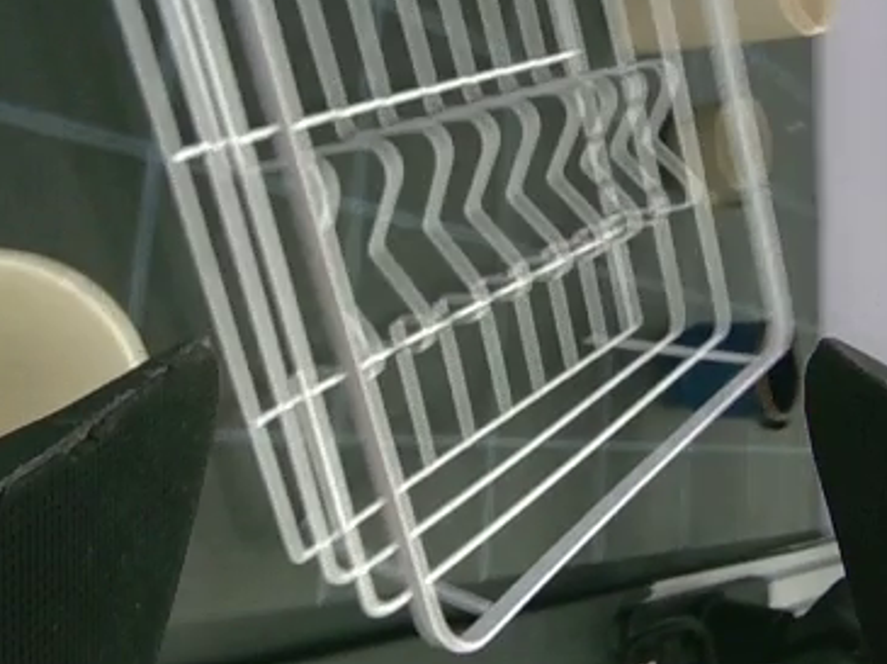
sideways offset the rack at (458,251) vs gripper
3.4 cm to the left
